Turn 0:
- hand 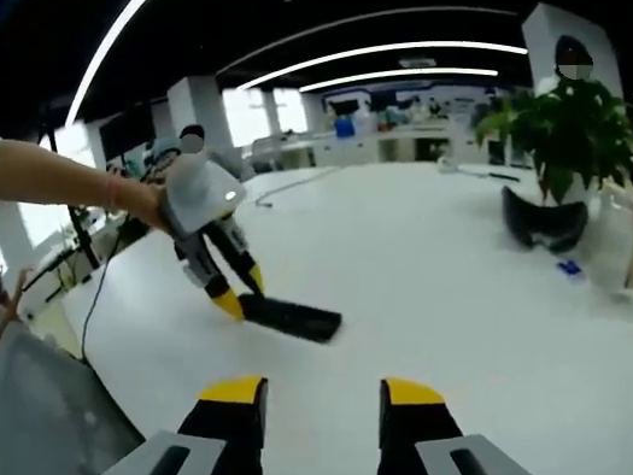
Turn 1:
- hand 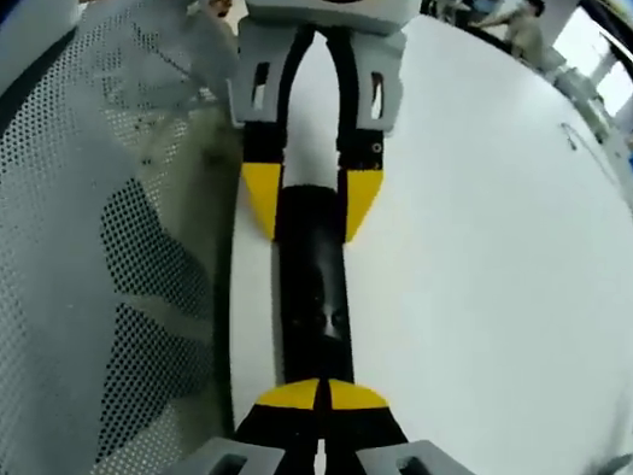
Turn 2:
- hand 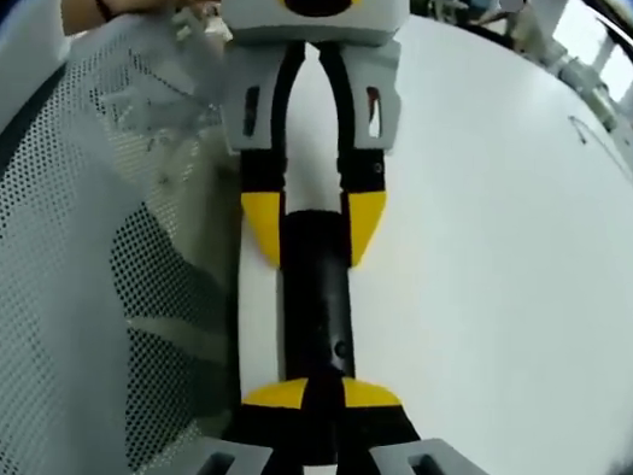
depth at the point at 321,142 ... 0.21 m
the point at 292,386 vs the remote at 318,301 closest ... The point at 292,386
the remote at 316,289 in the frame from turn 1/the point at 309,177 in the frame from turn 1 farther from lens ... The point at 309,177 in the frame from turn 1
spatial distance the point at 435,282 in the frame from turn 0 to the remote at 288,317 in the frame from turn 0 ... 0.19 m
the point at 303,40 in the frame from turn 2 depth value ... 0.10 m
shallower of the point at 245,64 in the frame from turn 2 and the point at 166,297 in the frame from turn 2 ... The point at 245,64 in the frame from turn 2
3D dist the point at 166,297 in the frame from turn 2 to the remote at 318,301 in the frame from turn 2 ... 0.11 m
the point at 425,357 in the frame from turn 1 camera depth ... 0.14 m
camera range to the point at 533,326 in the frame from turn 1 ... 0.16 m
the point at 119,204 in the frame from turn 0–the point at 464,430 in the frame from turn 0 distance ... 0.41 m
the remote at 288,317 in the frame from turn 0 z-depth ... 0.28 m
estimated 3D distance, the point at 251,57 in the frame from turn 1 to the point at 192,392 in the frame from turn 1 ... 0.20 m
